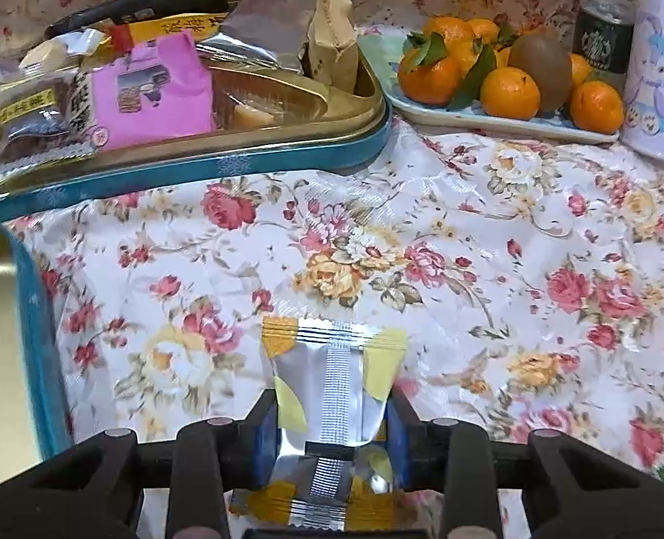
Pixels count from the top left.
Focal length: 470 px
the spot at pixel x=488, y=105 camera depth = 27.8 cm
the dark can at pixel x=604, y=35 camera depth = 29.5 cm
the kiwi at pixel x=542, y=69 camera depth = 28.0 cm
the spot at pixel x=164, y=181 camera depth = 22.3 cm
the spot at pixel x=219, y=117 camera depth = 23.5 cm
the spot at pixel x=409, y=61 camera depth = 27.7 cm
